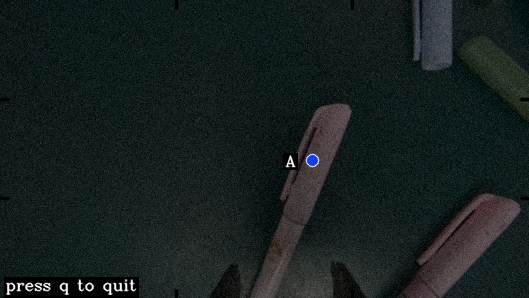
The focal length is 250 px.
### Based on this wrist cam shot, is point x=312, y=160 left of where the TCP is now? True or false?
False.

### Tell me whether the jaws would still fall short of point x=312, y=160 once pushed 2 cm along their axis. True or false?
True.

